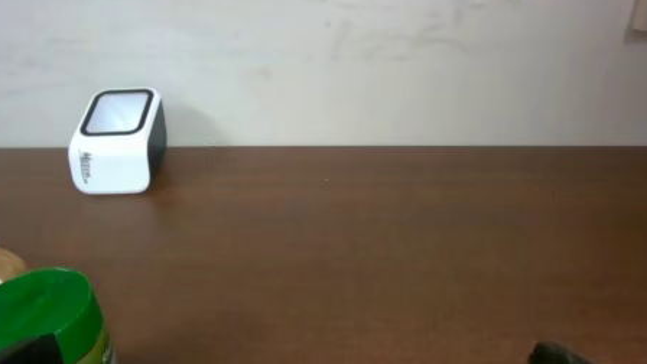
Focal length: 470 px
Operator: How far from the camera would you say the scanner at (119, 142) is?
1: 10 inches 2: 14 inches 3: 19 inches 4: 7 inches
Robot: 3
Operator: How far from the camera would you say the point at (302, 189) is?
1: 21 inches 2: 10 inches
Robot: 1
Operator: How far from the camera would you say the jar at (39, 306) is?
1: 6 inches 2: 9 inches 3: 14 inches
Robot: 2
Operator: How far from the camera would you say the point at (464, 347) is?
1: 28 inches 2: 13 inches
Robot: 2
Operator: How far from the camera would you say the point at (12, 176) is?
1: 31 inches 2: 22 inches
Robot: 2
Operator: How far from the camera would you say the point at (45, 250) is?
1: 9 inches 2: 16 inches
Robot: 2
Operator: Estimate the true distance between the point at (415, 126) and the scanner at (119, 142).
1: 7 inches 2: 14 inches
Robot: 2
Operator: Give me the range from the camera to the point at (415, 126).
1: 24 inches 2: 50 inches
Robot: 1
